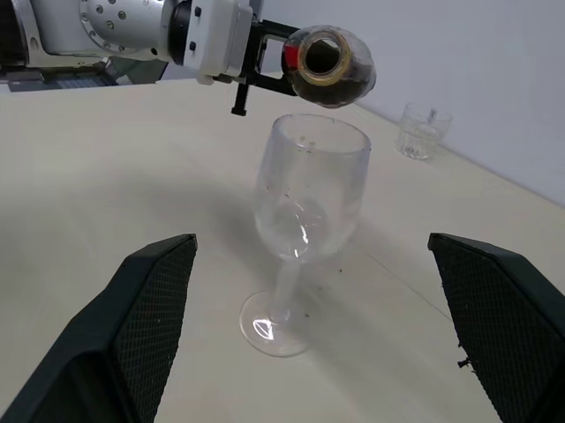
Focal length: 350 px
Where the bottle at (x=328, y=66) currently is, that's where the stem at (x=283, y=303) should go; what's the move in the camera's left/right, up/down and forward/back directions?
2.7 centimetres right / 17.0 centimetres up / 7.6 centimetres back
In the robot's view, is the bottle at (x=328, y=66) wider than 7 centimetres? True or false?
false
